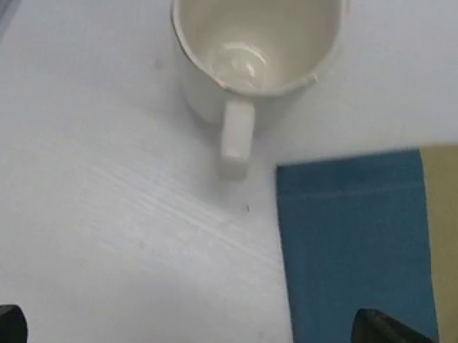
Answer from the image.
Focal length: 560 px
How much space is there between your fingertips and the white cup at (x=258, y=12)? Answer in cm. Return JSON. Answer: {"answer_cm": 23.1}
